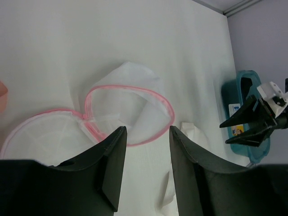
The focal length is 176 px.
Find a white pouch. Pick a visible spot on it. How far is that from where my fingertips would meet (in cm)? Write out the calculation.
Where the fingertips would meet: at (147, 130), depth ≈ 14.9 cm
White pouch: at (131, 108), depth ≈ 41.9 cm
Forward = object depth - fingertip depth = 41.9 - 14.9 = 27.0 cm
Right of the fingertips ≈ -3.7 cm
Down from the fingertips ≈ -1.8 cm
Straight-line distance = √(forward² + right² + down²) = √(27.0² + (-3.7)² + (-1.8)²) = 27.3 cm
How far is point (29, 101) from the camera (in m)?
0.292
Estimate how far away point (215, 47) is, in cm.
72.7
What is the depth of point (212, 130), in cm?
64.2
